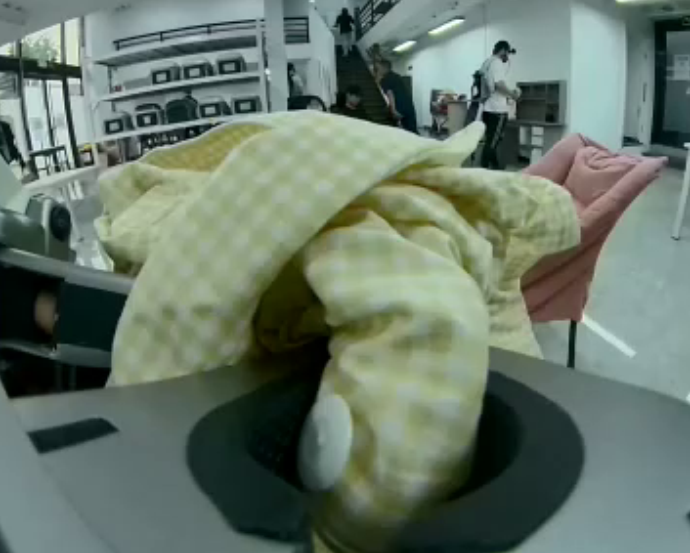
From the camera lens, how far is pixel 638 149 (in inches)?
126.42

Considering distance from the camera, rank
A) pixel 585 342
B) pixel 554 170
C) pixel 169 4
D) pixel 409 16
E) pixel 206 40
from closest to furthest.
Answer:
1. pixel 554 170
2. pixel 585 342
3. pixel 206 40
4. pixel 169 4
5. pixel 409 16

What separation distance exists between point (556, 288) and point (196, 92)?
3.527 metres

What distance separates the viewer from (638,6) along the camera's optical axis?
1.934 m

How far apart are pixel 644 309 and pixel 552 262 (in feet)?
3.742

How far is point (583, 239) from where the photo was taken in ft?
2.191

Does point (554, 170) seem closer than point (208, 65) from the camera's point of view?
Yes

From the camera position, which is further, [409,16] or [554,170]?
[409,16]

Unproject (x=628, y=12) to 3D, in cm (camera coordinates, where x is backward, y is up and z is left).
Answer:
(-201.2, 373.5, -432.2)

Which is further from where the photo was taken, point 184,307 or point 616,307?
point 616,307

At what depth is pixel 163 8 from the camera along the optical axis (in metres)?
2.667

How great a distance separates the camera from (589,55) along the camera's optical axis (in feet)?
7.738

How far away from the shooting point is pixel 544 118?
3.016 meters

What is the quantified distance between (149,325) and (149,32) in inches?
195.62

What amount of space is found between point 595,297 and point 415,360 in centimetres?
190.2

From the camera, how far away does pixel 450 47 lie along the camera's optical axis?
14.084 ft

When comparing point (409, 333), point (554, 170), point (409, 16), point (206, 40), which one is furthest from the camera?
point (409, 16)

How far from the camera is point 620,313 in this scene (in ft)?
4.040

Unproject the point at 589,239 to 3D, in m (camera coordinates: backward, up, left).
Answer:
(-0.661, 0.063, -0.673)

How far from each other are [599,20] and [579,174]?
4124 millimetres

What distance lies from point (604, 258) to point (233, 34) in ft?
12.612

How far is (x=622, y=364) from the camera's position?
1010 mm

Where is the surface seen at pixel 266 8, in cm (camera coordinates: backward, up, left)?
(-250.1, 295.1, 105.8)
